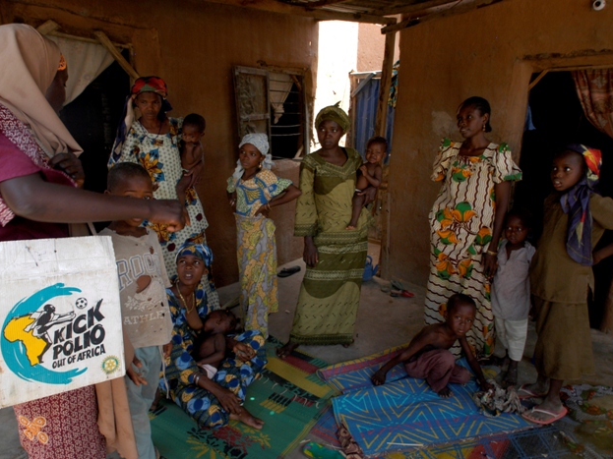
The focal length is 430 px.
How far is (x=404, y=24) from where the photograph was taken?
4.51m

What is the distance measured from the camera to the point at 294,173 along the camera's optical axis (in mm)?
5506

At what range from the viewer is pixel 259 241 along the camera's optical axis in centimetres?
358

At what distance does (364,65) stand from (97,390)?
10.4 m

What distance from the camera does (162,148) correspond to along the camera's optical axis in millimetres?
3494

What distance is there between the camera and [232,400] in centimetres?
271

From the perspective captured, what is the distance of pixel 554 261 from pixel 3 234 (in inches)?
114

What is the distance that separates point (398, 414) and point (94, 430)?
193 centimetres

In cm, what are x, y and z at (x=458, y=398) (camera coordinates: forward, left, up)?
(301, -105, -118)

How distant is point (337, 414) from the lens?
2799 millimetres

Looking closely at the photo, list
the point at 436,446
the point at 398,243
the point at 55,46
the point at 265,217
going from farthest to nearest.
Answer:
the point at 398,243 > the point at 265,217 > the point at 436,446 > the point at 55,46

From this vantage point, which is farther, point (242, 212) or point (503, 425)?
point (242, 212)

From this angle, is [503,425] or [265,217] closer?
[503,425]

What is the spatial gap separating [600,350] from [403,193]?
2.28 metres

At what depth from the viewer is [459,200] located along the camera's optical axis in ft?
10.7

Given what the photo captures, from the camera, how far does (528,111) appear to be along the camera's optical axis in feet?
12.7

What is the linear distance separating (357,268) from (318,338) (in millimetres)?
683

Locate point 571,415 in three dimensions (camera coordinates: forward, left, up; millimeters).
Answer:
(2874, -1738, -1222)

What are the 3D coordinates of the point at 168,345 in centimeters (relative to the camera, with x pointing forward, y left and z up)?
(215, 70, -59)

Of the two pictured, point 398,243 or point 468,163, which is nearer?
point 468,163

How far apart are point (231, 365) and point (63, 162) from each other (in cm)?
204

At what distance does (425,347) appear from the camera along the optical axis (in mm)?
3225

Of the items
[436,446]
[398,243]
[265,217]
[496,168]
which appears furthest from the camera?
[398,243]
